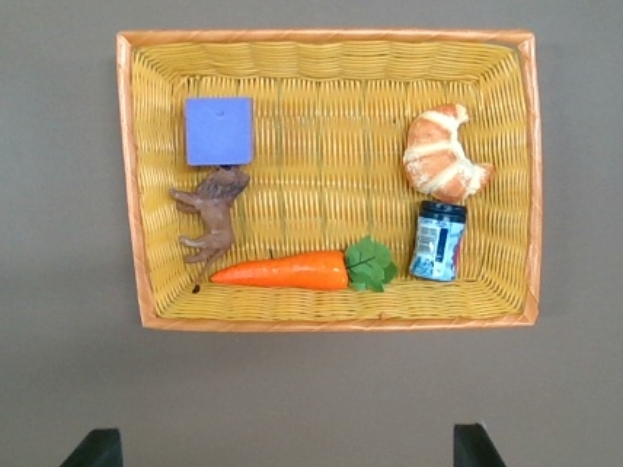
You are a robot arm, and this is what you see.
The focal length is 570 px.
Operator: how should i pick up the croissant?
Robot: gently, around the middle, without squeezing.
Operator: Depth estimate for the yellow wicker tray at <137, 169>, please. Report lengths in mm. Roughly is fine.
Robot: 537
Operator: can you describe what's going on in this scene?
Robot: a yellow wicker basket sits on a plain grey surface, seen from above. inside are a blue square block, a brown toy animal that looks like a lion, an orange carrot with green leaves, a croissant and a small blue container with a dark lid. two dark gripper fingers show at the bottom edge of the photo.
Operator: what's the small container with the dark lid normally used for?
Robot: it's normally used for holding small things and keeping them closed up under its lid.
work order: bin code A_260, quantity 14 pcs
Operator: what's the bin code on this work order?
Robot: the bin code is A_260.
